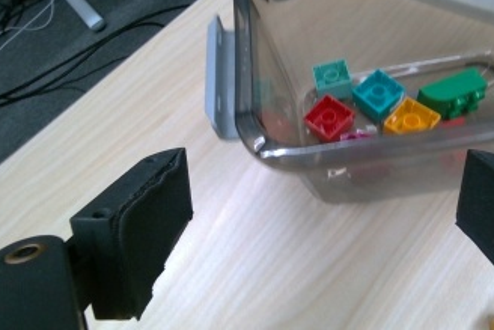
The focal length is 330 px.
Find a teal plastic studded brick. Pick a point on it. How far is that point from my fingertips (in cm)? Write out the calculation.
Where the fingertips would meet: pixel (322, 171), depth ≈ 11.4 cm
Teal plastic studded brick: pixel (378, 92), depth ≈ 28.8 cm
Forward = object depth - fingertip depth = 28.8 - 11.4 = 17.4 cm
Right of the fingertips ≈ 6.4 cm
Down from the fingertips ≈ -5.7 cm
Straight-line distance = sqrt(forward^2 + right^2 + down^2) = sqrt(17.4^2 + 6.4^2 + (-5.7)^2) = 19.4 cm
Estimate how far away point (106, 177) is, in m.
0.326
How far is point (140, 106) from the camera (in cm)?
36.1
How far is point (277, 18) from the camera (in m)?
0.249
